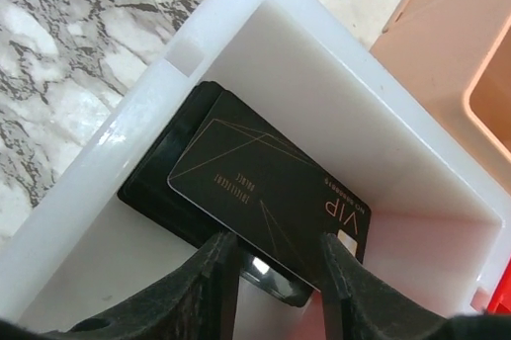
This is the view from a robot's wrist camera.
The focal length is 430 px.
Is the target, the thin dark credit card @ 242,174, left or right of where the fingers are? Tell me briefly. Left!
